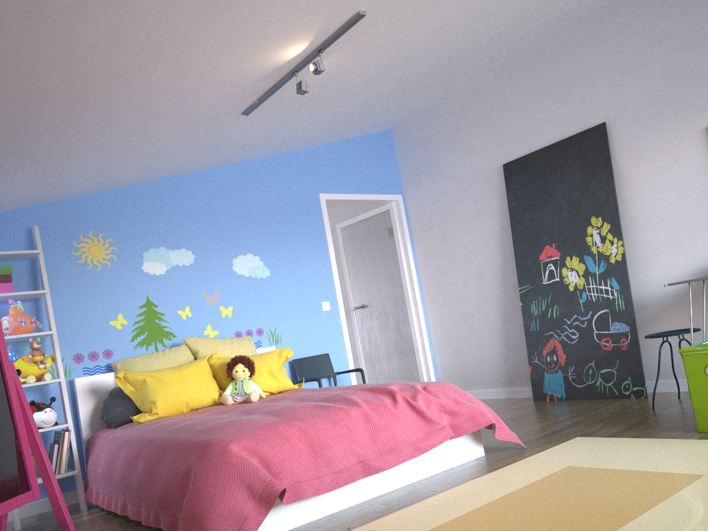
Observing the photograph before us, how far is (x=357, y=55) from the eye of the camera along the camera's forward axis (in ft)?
11.8

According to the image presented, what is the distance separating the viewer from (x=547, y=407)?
4.55 metres

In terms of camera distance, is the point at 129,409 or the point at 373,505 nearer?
the point at 373,505

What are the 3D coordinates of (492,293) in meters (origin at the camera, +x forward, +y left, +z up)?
(5.53, -1.25, -0.26)

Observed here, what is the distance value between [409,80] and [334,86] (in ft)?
2.72

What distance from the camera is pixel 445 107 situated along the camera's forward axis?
5.85 metres

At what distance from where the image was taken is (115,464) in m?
3.32

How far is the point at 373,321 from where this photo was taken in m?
6.62

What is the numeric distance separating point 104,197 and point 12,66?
236cm

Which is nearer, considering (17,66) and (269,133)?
(17,66)

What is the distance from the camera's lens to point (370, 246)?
21.7 feet

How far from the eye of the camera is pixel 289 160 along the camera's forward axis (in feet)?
18.3

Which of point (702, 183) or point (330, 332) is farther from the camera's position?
point (330, 332)

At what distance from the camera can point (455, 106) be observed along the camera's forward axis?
5756 mm

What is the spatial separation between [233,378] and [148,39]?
7.49 ft

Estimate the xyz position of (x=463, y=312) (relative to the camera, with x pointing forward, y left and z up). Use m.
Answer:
(5.80, -1.04, -0.45)

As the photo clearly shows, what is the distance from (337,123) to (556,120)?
1.76 metres

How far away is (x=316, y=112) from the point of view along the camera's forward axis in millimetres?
4548

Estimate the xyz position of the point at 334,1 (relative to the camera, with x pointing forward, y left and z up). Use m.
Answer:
(2.71, 0.09, 1.14)

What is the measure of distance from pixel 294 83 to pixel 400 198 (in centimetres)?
280

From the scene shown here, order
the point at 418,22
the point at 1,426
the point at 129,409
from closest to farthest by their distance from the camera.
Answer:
the point at 1,426
the point at 418,22
the point at 129,409

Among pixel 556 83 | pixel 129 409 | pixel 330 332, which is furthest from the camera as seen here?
pixel 330 332

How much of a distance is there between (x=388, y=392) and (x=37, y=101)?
6.82 ft
